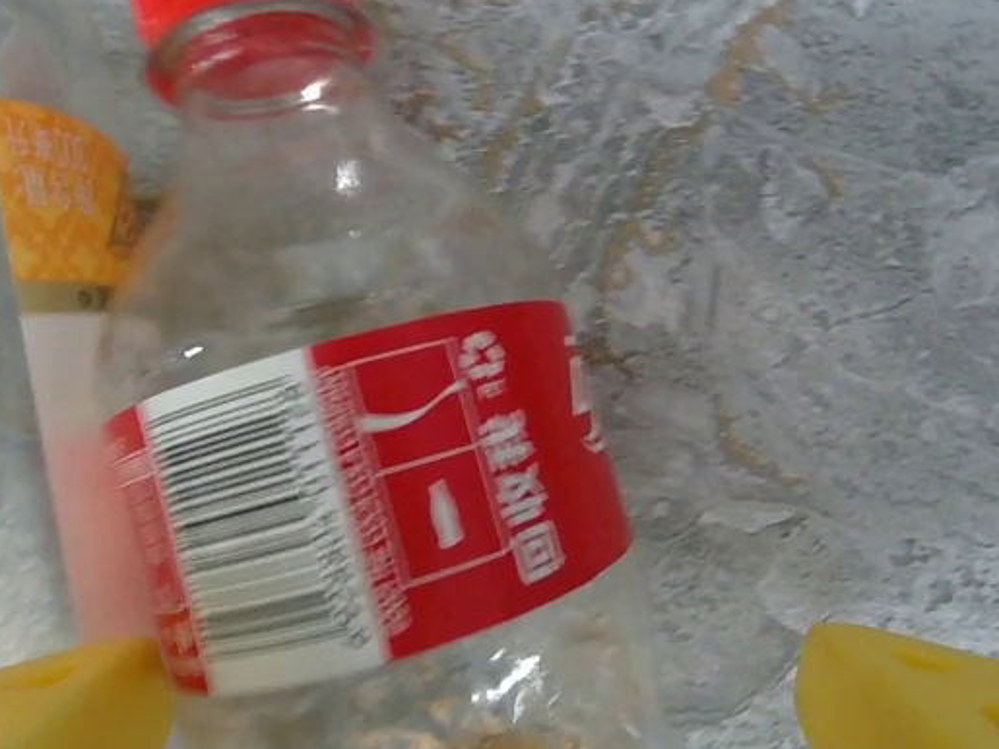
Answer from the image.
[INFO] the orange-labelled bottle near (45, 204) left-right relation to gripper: left
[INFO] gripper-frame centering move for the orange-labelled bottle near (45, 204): left 0.061 m; up 0.049 m
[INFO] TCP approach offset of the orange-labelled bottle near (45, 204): 0.036 m
